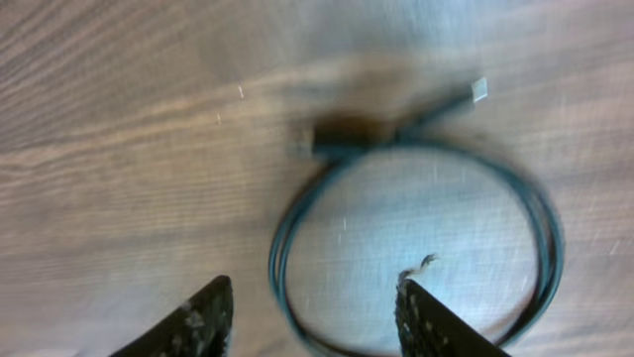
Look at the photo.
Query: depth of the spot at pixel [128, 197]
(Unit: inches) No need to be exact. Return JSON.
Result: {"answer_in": 8}
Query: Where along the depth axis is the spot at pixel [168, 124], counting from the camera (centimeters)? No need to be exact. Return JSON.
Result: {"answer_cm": 18}
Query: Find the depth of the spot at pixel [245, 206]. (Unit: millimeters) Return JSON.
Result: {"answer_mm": 184}
